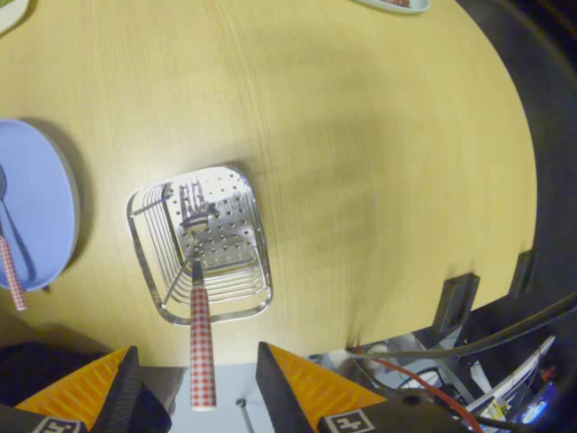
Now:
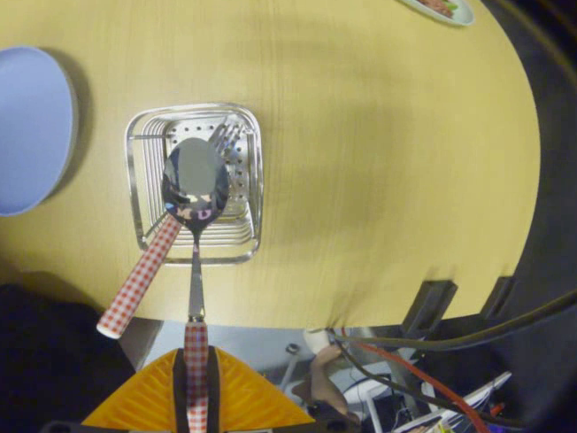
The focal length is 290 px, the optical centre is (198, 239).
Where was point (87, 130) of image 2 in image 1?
[87, 198]
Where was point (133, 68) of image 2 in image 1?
[117, 130]
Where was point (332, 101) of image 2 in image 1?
[316, 128]
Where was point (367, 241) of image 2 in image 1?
[382, 257]
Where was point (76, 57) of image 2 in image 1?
[60, 122]
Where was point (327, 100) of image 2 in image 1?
[312, 128]
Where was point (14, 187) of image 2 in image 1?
[28, 261]
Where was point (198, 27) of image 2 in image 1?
[170, 78]
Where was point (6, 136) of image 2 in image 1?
[9, 212]
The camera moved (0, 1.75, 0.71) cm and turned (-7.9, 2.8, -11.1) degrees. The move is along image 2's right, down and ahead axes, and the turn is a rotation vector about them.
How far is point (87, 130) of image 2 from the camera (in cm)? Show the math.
Match in image 1: (87, 198)
Lens distortion: too large to triangulate
Estimated depth ≈ 25.5 cm
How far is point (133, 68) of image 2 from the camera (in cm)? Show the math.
Match in image 1: (117, 130)
Lens distortion: too large to triangulate
Estimated depth ≈ 22.4 cm
